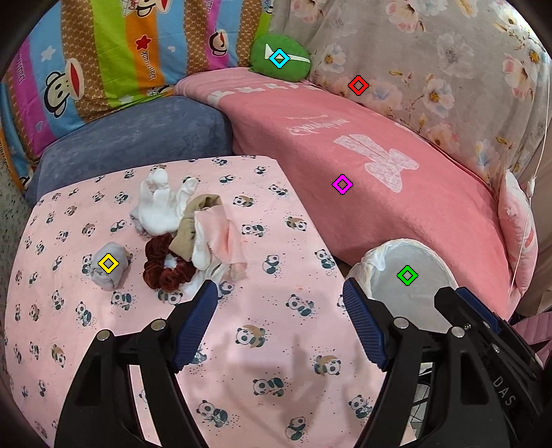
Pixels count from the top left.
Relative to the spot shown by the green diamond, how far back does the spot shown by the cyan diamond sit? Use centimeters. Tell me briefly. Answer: It's 47.9 centimetres farther away.
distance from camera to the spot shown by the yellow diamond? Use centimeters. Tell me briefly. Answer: It's about 20.0 centimetres away.
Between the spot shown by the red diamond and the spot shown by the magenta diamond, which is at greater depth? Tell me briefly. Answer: The spot shown by the red diamond sits farther back.
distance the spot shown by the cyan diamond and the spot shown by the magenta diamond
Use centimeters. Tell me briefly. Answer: Roughly 93.0 centimetres.
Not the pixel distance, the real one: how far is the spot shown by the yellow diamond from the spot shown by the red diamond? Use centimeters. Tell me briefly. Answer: Somewhere around 119.0 centimetres.
